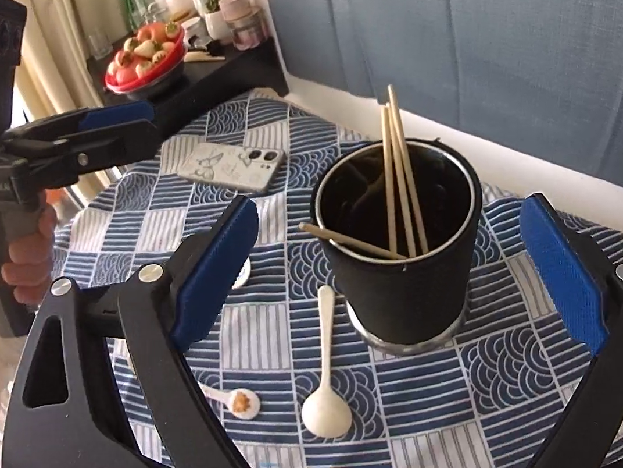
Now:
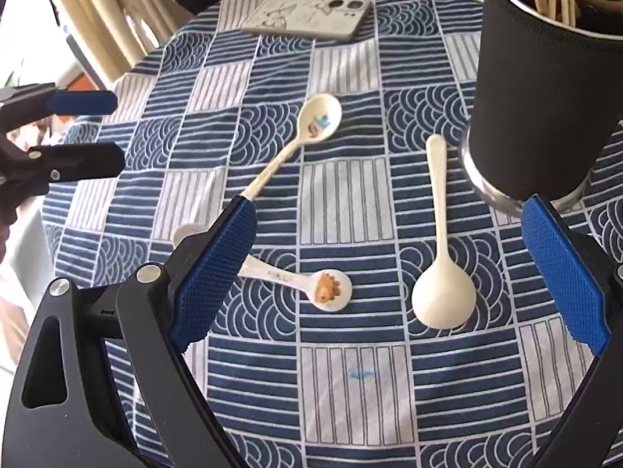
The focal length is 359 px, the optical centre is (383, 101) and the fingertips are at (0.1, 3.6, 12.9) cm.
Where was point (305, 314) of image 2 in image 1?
[227, 419]
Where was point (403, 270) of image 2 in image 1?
[297, 393]
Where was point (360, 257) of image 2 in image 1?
[265, 381]
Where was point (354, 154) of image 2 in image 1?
[262, 300]
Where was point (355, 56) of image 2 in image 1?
[267, 209]
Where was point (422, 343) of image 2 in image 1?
[312, 446]
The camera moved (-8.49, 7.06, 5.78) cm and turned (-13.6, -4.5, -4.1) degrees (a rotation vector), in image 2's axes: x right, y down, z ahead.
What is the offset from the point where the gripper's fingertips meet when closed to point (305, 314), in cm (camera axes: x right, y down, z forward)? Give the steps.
Match in image 1: (227, 419)
Lens distortion: too large to triangulate
Depth: about 21.4 cm
Right of the camera: about -5.4 cm
Down from the camera: about 14.8 cm
Offset = (right, down, depth) - fingertips = (-5.4, 14.8, 21.4) - (0.1, 3.6, 12.9) = (-5.5, 11.2, 8.5) cm
Between the fingers? no
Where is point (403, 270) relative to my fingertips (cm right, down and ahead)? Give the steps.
Match in image 1: (297, 393)
Lens distortion: too large to triangulate
Depth: about 23.0 cm
Right of the camera: about 1.4 cm
Down from the camera: about 11.8 cm
Offset = (right, down, depth) - fingertips = (1.4, 11.8, 23.0) - (0.1, 3.6, 12.9) = (1.3, 8.2, 10.1) cm
Between the fingers? no
